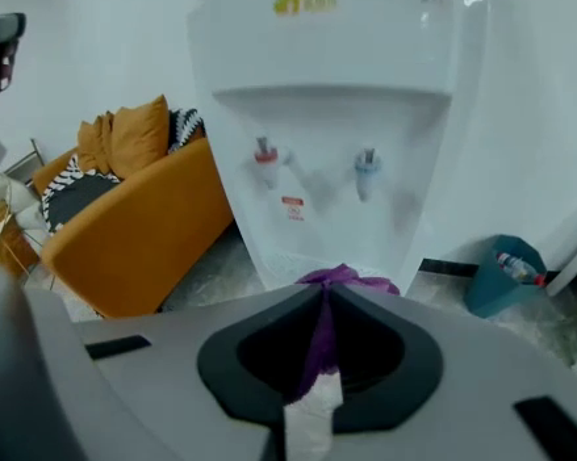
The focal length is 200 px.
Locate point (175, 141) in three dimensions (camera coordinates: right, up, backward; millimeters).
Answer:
(-447, 317, -691)

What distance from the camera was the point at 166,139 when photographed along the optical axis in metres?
0.651

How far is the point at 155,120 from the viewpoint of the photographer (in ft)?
1.914

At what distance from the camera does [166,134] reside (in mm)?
643

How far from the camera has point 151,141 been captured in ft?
1.984

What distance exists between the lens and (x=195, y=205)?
72.5 centimetres

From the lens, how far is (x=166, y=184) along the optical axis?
59.9 centimetres

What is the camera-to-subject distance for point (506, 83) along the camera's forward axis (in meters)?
0.198

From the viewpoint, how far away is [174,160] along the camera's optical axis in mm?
615

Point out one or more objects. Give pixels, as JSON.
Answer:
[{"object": "teal bin", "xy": [504, 279]}, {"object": "white water dispenser", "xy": [331, 105]}, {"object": "orange sofa", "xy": [136, 210]}, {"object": "blue tap", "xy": [364, 166]}, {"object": "red tap", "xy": [263, 155]}, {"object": "purple cloth", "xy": [342, 275]}]
